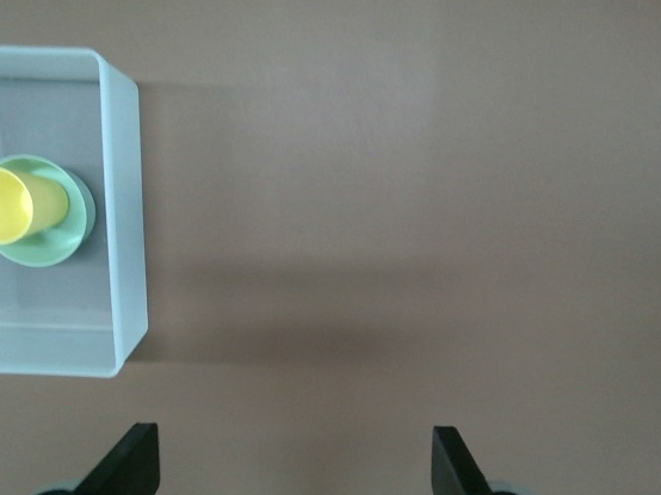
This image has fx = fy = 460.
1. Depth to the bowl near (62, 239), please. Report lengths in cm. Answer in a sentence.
The bowl near (62, 239) sits about 51.7 centimetres away.
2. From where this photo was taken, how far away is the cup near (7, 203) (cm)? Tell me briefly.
Close to 46.5 centimetres.
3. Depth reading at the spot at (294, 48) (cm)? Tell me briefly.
Around 51.6 centimetres.
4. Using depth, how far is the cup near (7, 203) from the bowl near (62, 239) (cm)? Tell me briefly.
~6.8 centimetres
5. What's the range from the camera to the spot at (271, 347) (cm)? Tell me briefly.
Around 57.7 centimetres.
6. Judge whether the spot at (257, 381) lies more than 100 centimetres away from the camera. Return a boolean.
false
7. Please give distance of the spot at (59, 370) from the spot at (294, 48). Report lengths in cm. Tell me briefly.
About 42.8 centimetres, straight-line.
